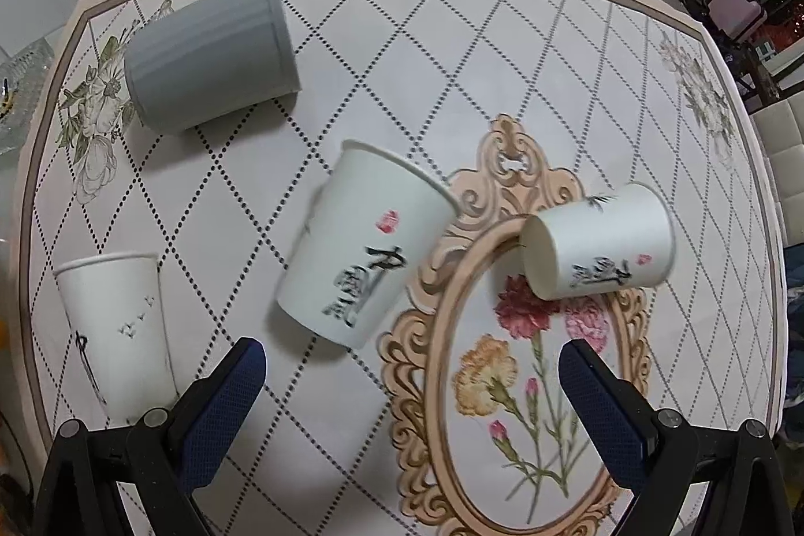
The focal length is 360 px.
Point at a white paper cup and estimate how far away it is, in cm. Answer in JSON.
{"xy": [363, 246], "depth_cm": 15.6}
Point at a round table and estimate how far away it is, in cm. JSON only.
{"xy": [617, 50], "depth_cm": 29.4}
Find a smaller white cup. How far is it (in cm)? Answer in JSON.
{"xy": [599, 244], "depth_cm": 18.1}
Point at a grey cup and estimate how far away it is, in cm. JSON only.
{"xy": [212, 56], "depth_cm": 15.3}
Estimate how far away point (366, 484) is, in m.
0.19
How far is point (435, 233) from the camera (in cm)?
17.1
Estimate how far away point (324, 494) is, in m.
0.19
